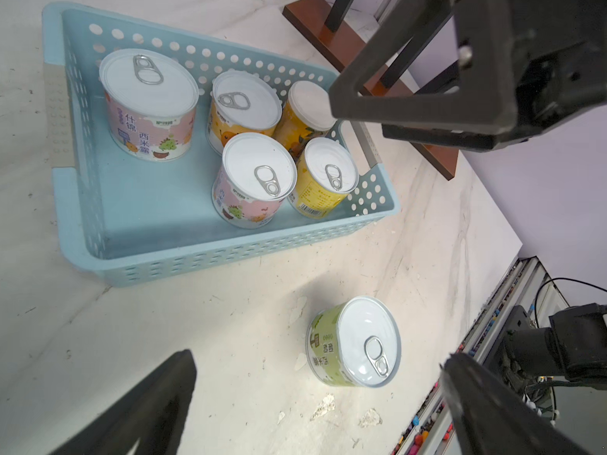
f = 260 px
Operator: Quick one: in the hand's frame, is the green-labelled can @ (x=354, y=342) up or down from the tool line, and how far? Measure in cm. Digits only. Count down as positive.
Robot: 11.1
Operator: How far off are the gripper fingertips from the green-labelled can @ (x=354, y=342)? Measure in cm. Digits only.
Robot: 15.3
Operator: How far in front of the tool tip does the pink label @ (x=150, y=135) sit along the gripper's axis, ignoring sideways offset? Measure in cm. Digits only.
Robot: 18.3
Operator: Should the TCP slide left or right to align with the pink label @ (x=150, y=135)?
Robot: left
